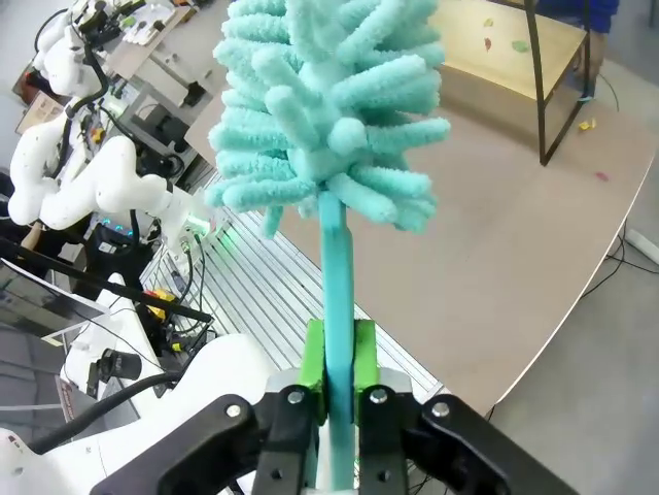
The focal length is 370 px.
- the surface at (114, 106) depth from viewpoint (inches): 79.4
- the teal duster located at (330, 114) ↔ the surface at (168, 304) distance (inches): 30.0
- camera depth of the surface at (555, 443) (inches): 40.5
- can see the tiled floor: No
